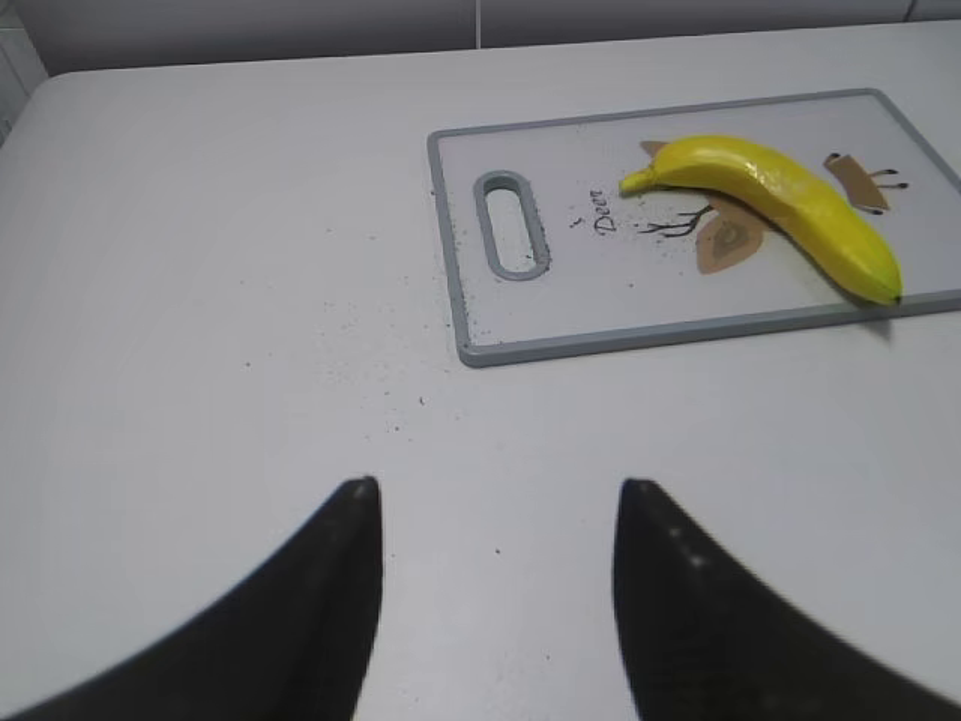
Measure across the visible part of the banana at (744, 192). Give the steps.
Real span: about 16.1 cm
Edges: (657, 154), (894, 257)
Span in the image = sqrt((894 - 657)^2 + (257 - 154)^2) = 258 px
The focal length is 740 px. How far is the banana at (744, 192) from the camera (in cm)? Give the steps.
Distance = focal length * real span / span in the image = 740 * 16.1 / 258 = 46.2 cm
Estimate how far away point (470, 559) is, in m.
0.35
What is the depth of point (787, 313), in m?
0.44
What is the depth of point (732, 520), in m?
0.36
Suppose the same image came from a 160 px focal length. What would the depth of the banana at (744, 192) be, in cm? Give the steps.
Distance = focal length * real span / span in the image = 160 * 16.1 / 258 = 10.0 cm
